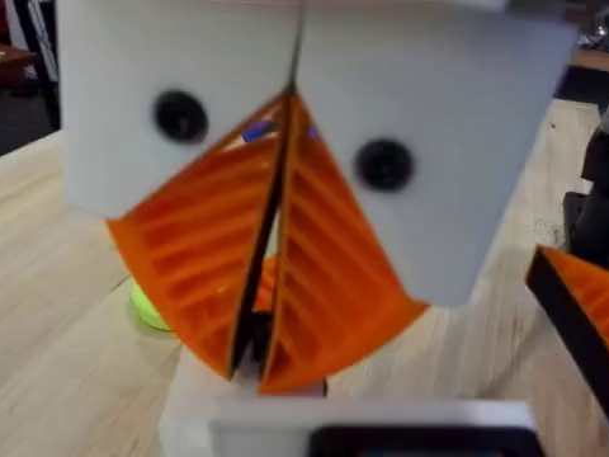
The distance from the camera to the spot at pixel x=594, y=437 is 30 centimetres.
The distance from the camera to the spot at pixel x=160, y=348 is 36 centimetres.
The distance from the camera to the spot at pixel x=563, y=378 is 34 centimetres.
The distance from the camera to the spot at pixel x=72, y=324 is 38 centimetres.
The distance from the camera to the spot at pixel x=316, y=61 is 9 centimetres.
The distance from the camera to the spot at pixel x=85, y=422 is 31 centimetres.
